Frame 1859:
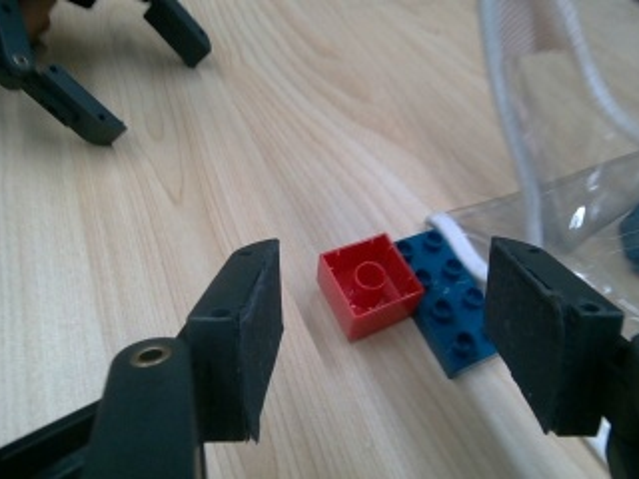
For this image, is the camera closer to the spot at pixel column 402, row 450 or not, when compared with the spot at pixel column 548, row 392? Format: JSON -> {"answer": false}
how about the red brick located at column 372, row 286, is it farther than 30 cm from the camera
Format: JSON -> {"answer": false}
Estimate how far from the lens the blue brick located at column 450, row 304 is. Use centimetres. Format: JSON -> {"answer_cm": 17.6}
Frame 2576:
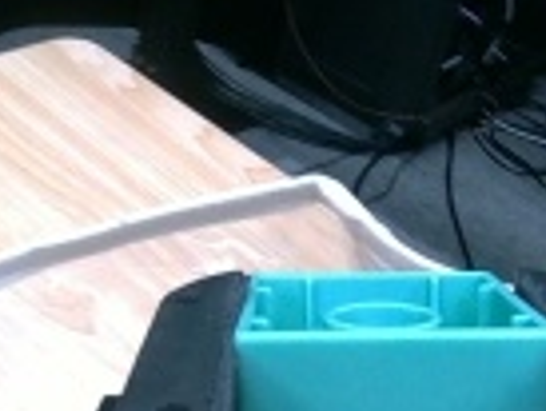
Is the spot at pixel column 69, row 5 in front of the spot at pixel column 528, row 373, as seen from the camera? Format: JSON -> {"answer": false}
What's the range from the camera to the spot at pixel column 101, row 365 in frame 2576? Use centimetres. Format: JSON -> {"answer_cm": 40.8}
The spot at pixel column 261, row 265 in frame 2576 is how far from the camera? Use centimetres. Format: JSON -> {"answer_cm": 48.6}
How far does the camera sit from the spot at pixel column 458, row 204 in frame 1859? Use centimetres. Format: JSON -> {"answer_cm": 22.9}
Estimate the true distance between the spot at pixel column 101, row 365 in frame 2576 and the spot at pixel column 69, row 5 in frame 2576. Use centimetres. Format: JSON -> {"answer_cm": 137.3}
